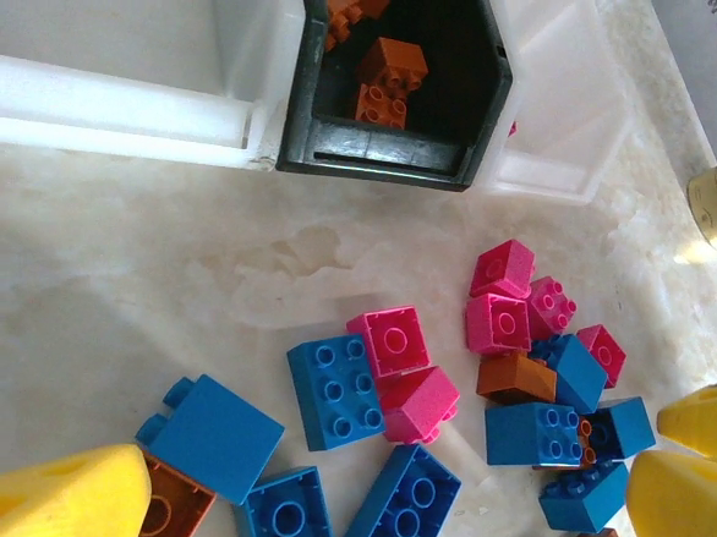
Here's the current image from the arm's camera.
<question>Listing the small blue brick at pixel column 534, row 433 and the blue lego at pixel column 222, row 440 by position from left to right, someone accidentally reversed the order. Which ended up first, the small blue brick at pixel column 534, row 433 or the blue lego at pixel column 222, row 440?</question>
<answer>The small blue brick.</answer>
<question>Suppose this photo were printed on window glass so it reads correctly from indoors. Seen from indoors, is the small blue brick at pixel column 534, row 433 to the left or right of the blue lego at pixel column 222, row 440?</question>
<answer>Right.</answer>
